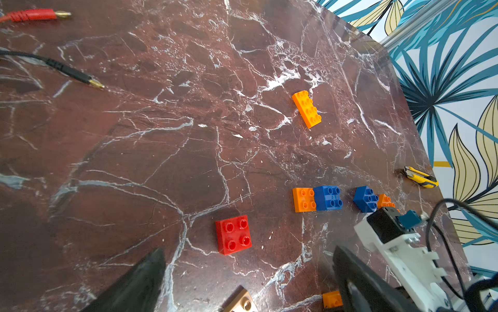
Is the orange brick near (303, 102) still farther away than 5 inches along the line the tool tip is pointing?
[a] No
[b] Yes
b

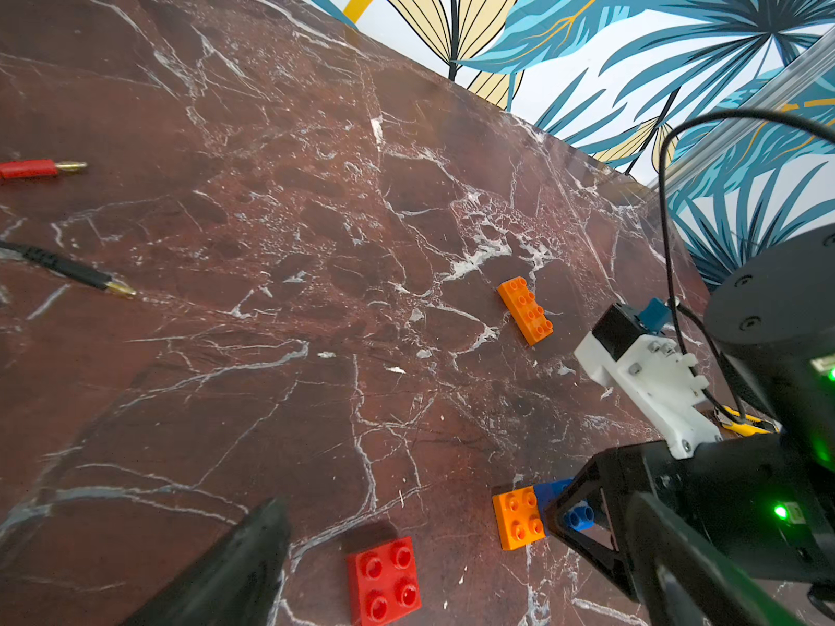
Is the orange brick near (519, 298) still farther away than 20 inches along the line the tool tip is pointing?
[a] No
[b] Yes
a

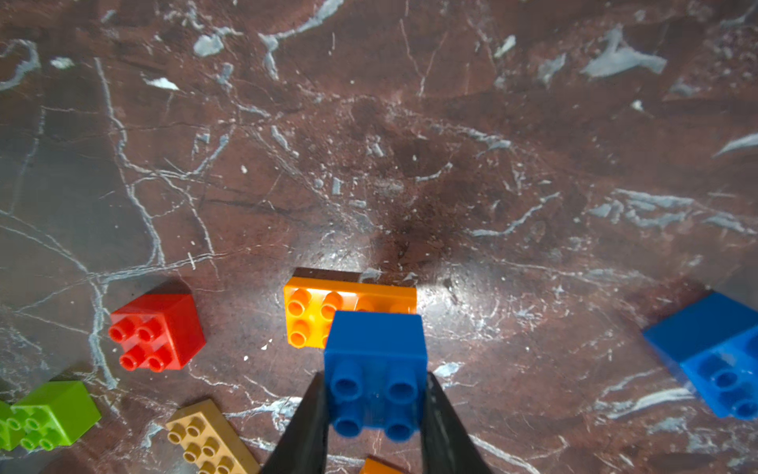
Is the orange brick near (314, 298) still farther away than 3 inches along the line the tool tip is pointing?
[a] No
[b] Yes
a

